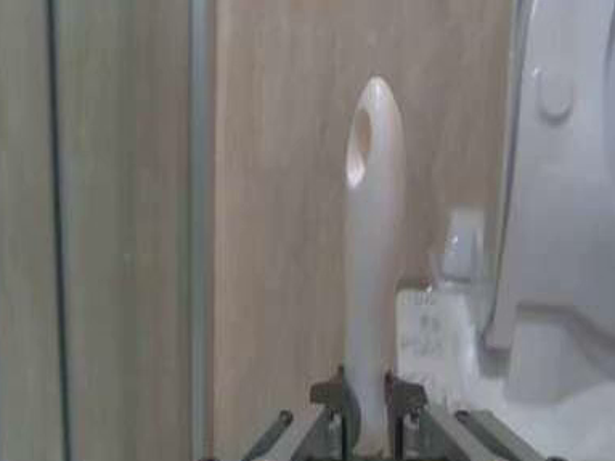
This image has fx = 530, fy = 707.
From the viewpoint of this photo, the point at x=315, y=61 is 87 centimetres away.
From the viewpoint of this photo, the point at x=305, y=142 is 89 centimetres away.
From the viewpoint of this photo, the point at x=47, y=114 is 51 centimetres away.
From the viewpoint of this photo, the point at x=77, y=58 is 56 centimetres away.
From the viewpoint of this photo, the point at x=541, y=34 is 50 centimetres away.
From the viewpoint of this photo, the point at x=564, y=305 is 52 centimetres away.
